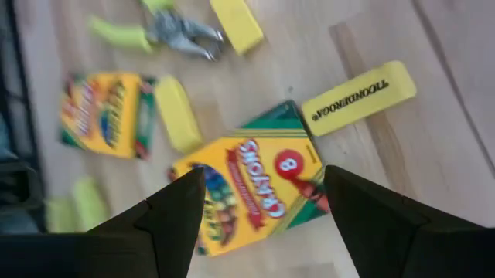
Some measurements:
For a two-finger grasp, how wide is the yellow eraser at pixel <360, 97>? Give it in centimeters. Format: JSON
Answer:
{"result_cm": 2.2}
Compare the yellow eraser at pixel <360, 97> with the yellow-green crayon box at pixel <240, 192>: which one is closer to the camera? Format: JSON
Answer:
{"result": "yellow eraser"}
